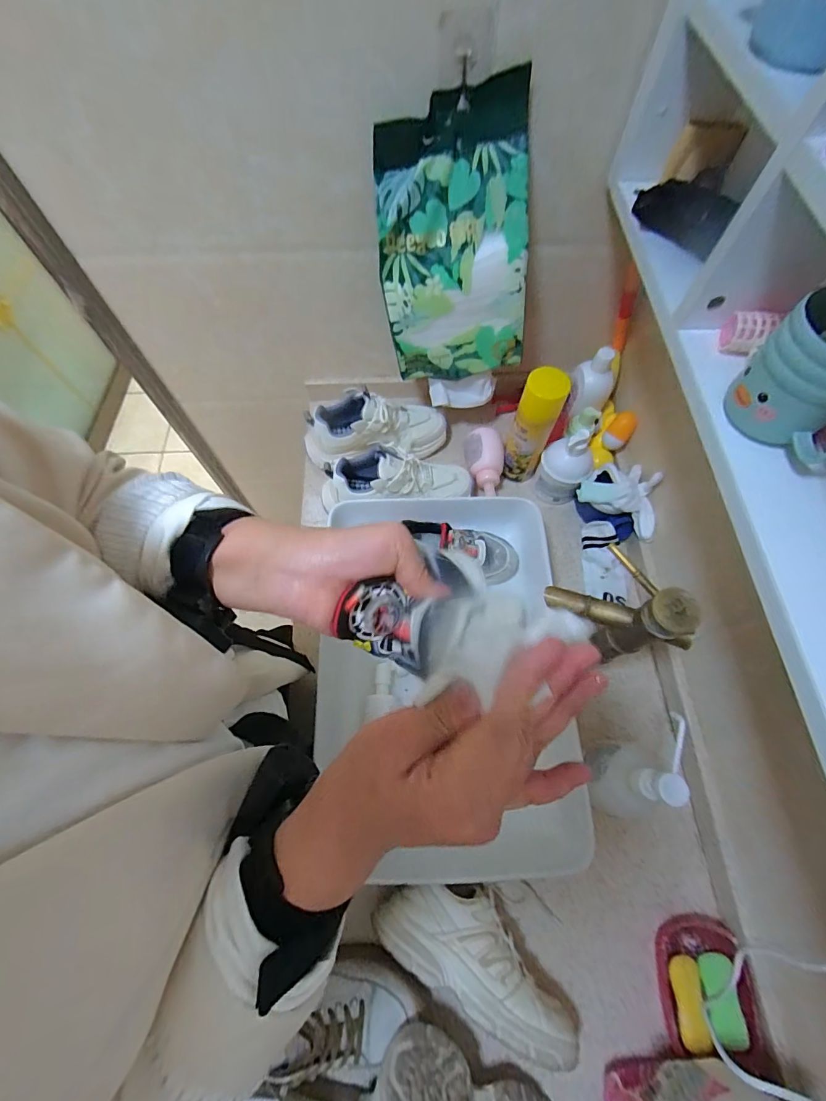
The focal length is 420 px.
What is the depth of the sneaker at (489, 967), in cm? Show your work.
Edge pixels: (382, 902), (576, 1066)
True size across the view: about 29.7 cm
Size in pixels = sqrt((576 - 382)^2 + (1066 - 902)^2) = 254 px
Distance from the camera = focal length * true size / size in pixels = 420 * 29.7 / 254 = 49.1 cm
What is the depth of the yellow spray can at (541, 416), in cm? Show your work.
Edge pixels: (555, 367), (510, 480)
True size across the view: about 20.2 cm
Size in pixels = sqrt((555 - 510)^2 + (480 - 367)^2) = 122 px
Distance from the camera = focal length * true size / size in pixels = 420 * 20.2 / 122 = 69.5 cm
